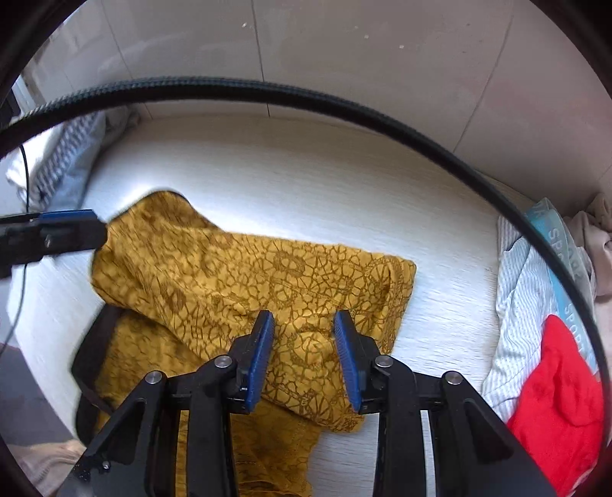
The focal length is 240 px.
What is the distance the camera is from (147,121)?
9.26 inches

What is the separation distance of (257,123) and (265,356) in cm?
21.1

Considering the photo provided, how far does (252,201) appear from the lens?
16.6 cm

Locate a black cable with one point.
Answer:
[306, 96]

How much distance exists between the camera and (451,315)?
12.8 cm

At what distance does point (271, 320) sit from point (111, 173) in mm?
266

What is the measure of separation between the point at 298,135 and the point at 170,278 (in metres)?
0.161

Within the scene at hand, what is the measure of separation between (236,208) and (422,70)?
182mm

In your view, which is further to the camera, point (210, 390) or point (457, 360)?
point (457, 360)

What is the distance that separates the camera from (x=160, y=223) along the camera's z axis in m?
0.122

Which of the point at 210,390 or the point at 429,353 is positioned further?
the point at 429,353

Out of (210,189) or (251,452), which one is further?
(210,189)

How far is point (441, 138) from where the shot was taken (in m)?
0.171

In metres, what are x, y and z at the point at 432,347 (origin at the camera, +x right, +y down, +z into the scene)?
(0.077, 0.056, 0.121)

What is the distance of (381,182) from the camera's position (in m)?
0.169

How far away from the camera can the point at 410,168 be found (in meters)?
0.176

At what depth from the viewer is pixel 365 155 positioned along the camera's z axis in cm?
18.2

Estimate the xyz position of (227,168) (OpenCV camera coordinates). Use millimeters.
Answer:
(-66, -73, 181)
